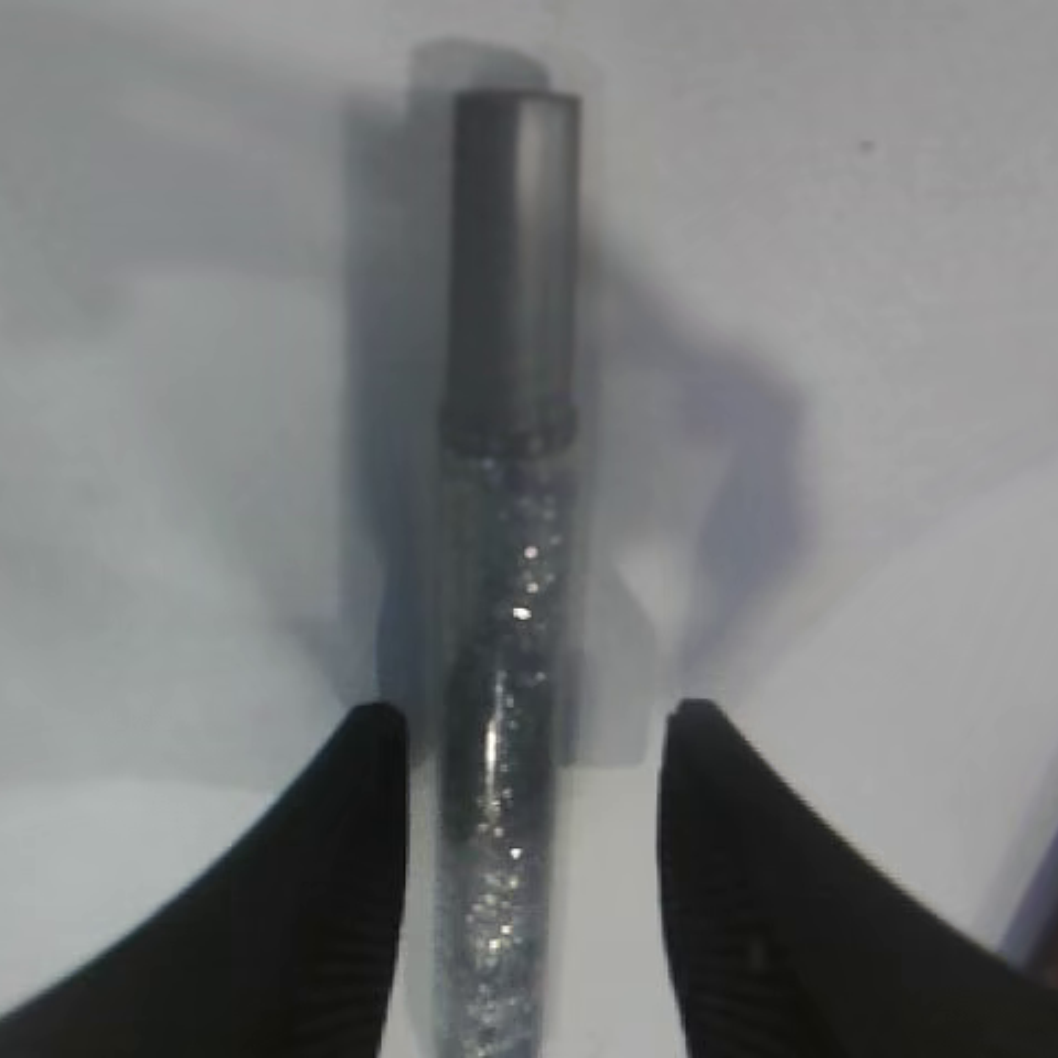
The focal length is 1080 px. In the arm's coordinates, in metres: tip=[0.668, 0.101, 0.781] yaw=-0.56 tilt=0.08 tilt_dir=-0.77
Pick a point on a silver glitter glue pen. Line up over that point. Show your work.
Silver glitter glue pen: pixel (510, 417)
Spot straight below the gripper: (537, 806)
Gap right in the image ≈ -0.003 m
Gap up in the image ≈ 0.046 m
Image right, in the arm's axes = (cos(yaw), sin(yaw)) = (cos(-0.56), sin(-0.56)) = (0.847, -0.531)
Image up, in the arm's axes = (-sin(yaw), cos(yaw)) = (0.531, 0.847)
Move = gap right × image right + gap up × image up = -0.003 × (0.847, -0.531) + 0.046 × (0.531, 0.847) = (0.022, 0.041) m
Goal = tip + move = (0.668, 0.101) + (0.022, 0.041) = (0.690, 0.142) m
Length of the move = √(0.022² + 0.041²) = 0.047 m
Lined up before the move (within 0.02 m)? 0.047 ≥ 0.02, so no
